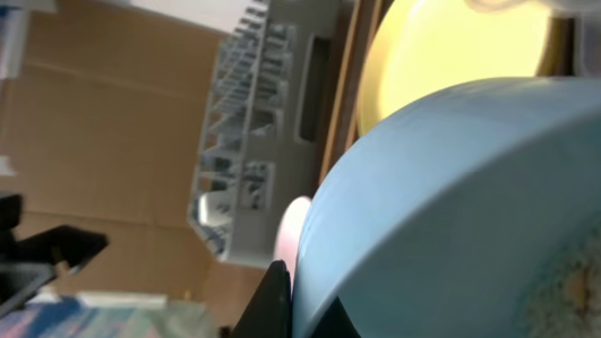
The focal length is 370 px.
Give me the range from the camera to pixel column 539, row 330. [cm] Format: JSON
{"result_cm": 12.2}
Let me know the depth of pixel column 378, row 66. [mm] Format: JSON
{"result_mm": 352}
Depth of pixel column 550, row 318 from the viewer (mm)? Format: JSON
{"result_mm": 121}
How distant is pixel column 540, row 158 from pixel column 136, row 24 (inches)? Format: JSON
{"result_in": 44.6}
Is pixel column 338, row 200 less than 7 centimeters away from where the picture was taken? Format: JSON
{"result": false}
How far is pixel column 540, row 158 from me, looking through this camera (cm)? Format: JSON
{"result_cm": 10.4}
